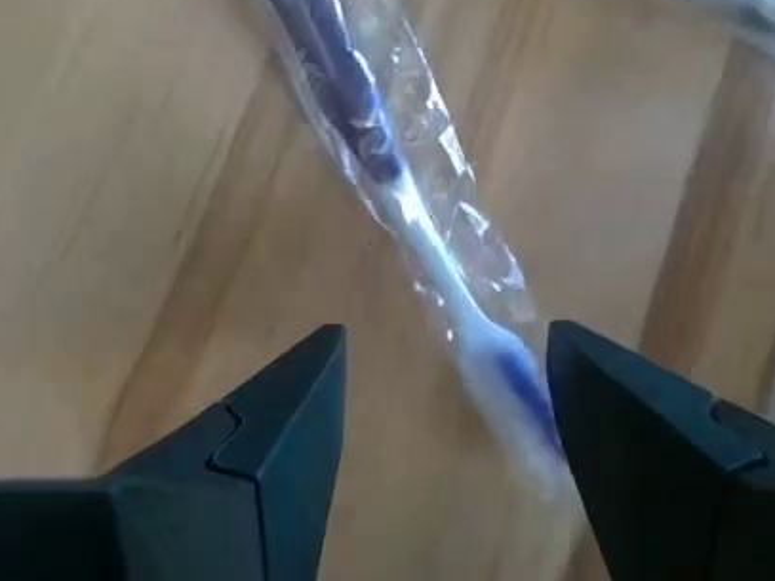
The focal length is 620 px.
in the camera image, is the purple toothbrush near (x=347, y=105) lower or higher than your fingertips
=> Higher
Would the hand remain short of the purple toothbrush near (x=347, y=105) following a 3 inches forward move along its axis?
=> No
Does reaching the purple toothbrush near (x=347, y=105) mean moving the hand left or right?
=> Left
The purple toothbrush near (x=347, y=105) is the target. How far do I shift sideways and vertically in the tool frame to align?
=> Left by 0.8 inches, up by 1.5 inches
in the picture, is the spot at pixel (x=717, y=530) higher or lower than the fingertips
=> Lower
